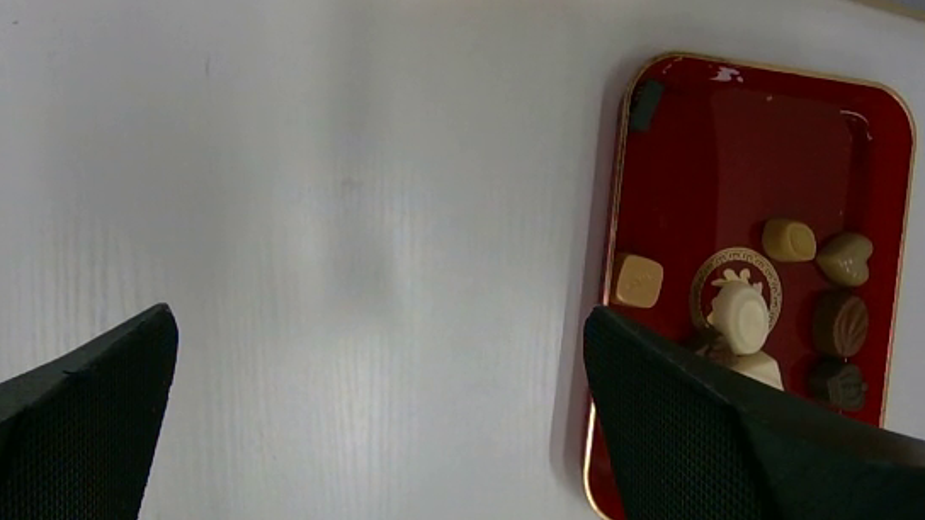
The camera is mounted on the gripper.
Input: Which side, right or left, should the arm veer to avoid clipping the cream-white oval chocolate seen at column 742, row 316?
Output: Left
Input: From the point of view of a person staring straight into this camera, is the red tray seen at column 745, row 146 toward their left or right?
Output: Left
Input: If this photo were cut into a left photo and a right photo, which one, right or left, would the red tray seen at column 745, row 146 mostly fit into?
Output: Right
